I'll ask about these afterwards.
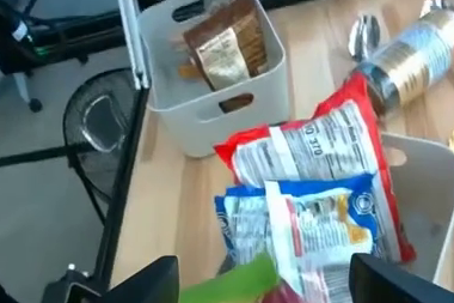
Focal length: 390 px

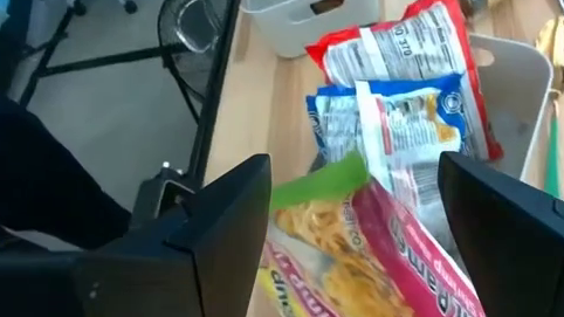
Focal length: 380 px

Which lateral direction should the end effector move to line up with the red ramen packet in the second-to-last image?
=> right
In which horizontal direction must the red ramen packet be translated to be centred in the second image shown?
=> left
